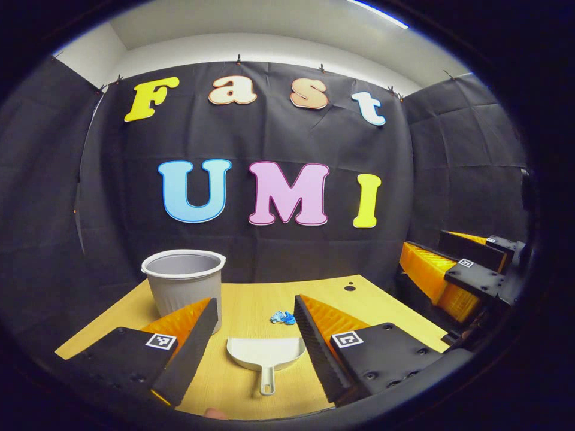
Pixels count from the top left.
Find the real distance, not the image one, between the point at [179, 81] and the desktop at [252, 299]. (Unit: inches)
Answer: 53.6
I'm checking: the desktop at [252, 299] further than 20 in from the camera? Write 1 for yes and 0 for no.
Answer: 1
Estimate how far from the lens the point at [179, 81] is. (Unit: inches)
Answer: 28.3
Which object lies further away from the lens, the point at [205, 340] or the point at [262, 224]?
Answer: point at [262, 224]
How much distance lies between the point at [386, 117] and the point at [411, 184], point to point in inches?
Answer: 20.4
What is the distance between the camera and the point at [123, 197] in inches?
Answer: 26.0
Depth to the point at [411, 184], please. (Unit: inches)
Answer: 40.1
